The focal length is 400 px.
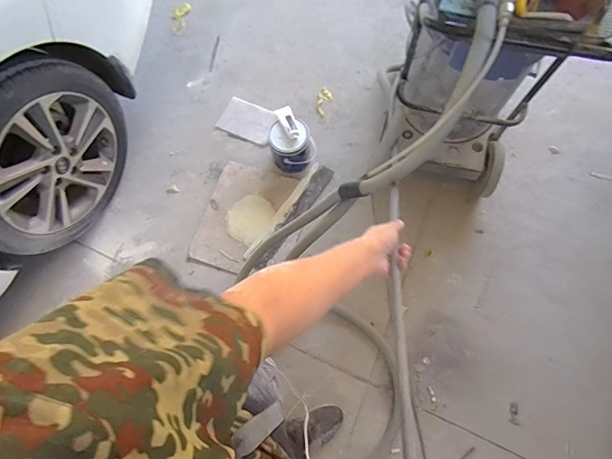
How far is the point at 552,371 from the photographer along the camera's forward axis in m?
1.276

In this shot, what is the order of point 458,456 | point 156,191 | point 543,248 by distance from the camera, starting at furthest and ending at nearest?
point 156,191 → point 543,248 → point 458,456

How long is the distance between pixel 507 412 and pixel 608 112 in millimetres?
1173

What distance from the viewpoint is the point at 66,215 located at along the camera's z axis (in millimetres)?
1321

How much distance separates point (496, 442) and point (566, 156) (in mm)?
1024

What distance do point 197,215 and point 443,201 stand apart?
2.894ft

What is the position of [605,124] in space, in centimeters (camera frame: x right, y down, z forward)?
(112.3, -39.6, 151.7)

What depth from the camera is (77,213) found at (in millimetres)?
1371

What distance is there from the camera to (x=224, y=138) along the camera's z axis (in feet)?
5.175

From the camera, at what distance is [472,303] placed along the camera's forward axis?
1.362 metres

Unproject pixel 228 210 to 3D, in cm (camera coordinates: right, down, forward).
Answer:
(-28.2, -6.8, 147.3)

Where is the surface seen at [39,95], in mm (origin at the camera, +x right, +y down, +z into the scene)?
(-714, -359, 1083)

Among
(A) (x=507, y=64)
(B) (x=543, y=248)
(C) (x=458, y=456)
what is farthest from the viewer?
(B) (x=543, y=248)

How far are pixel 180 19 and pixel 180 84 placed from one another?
0.310m

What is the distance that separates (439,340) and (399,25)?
124.6 centimetres

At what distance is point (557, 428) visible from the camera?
1.233 m

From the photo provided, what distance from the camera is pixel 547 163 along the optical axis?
1.487 meters

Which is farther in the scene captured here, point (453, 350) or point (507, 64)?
point (453, 350)

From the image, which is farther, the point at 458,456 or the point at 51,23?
the point at 458,456

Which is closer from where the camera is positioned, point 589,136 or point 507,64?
point 507,64

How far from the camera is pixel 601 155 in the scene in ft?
4.848

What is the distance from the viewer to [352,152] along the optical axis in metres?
1.528

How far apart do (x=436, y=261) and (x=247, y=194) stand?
2.351 ft
